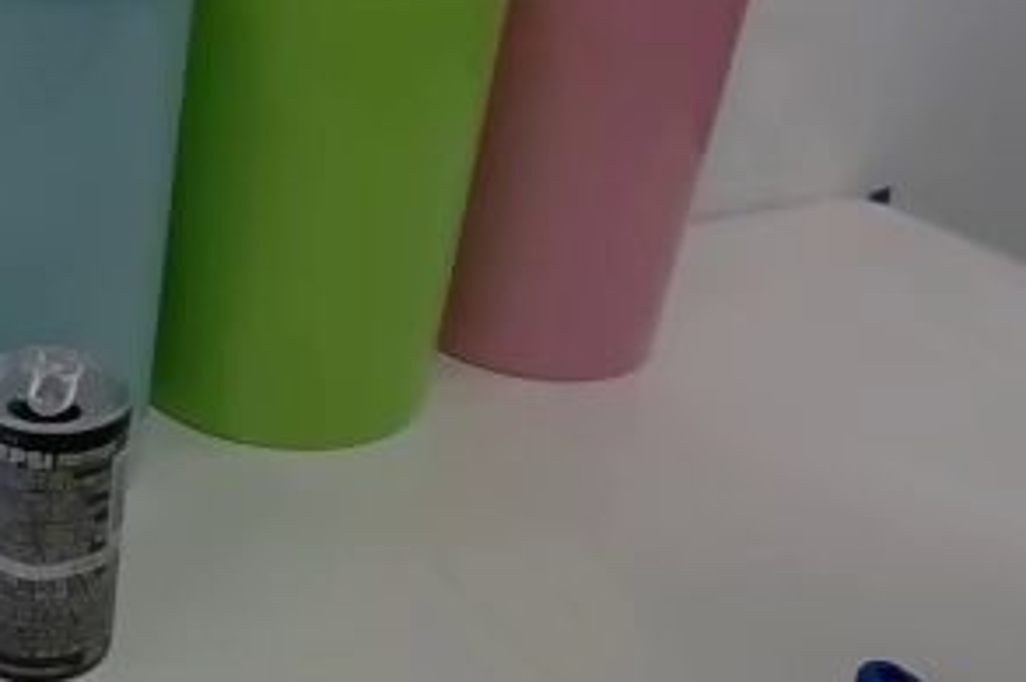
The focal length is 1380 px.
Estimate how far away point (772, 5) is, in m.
0.936
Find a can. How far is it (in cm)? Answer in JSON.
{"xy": [47, 449], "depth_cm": 42.4}
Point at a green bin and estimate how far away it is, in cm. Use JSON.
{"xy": [334, 99], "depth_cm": 56.0}
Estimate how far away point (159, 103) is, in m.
0.502
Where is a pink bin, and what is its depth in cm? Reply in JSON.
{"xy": [614, 68], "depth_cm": 65.7}
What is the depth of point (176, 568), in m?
0.539
